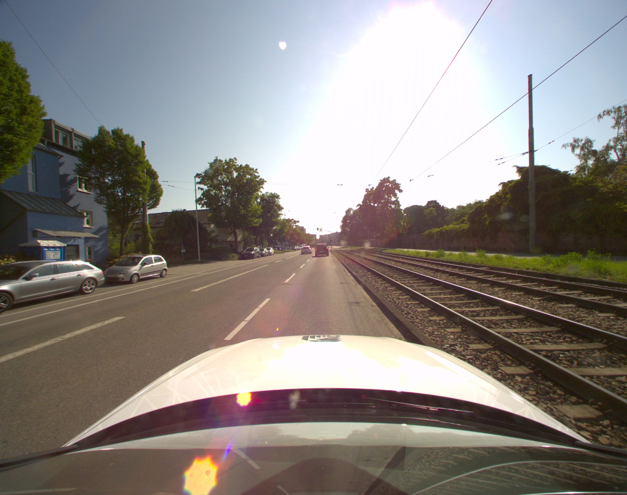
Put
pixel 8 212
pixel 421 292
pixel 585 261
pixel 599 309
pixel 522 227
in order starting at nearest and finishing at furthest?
1. pixel 599 309
2. pixel 421 292
3. pixel 585 261
4. pixel 8 212
5. pixel 522 227

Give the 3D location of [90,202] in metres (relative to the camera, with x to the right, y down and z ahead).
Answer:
(-18.15, -3.45, 18.76)

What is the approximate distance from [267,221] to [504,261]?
4020 centimetres

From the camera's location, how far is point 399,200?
58352mm

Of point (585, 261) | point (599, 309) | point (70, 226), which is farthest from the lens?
point (70, 226)

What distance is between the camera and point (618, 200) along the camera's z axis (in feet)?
38.4

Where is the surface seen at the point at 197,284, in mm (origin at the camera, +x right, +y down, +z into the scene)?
(-4887, 1549, 9500)

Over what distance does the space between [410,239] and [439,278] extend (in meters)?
32.2

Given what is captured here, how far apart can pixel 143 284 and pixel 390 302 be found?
12977 millimetres

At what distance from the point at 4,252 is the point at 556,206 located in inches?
1291

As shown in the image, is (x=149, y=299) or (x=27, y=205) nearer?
(x=149, y=299)

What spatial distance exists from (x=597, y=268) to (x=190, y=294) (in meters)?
12.8

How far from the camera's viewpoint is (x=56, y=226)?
46.1 ft

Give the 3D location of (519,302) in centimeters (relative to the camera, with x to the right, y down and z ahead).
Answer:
(461, 127, 537)

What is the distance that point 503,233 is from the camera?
61.4ft

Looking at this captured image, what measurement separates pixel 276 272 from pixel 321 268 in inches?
118

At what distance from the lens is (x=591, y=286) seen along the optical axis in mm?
6160

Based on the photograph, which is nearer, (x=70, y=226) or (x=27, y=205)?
(x=27, y=205)

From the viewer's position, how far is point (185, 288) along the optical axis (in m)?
8.85

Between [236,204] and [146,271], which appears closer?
[146,271]

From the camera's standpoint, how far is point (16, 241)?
12.8 metres

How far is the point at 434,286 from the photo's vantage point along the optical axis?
7.70 m

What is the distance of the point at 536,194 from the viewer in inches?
611
